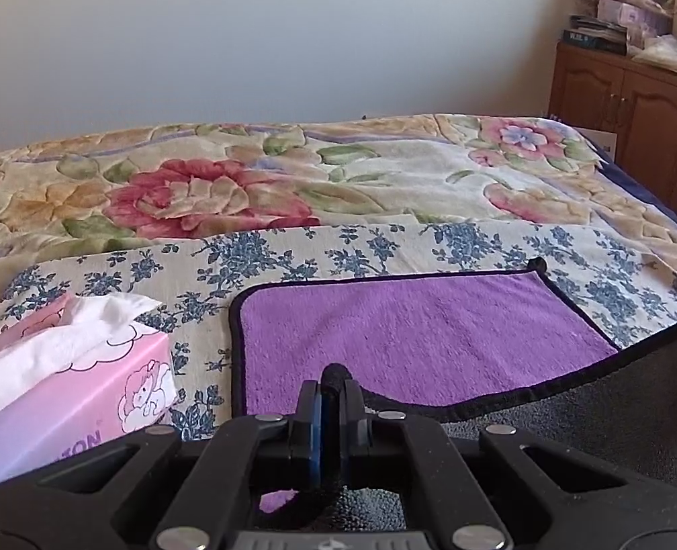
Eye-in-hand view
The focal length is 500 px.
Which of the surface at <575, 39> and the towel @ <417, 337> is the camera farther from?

The surface at <575, 39>.

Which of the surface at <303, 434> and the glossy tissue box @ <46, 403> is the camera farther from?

The glossy tissue box @ <46, 403>.

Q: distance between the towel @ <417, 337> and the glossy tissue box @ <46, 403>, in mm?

248 millimeters.

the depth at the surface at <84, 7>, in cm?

122.5 centimeters.

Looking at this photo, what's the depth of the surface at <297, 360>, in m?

0.322 meters.

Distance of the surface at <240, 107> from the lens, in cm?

152.5 centimeters.

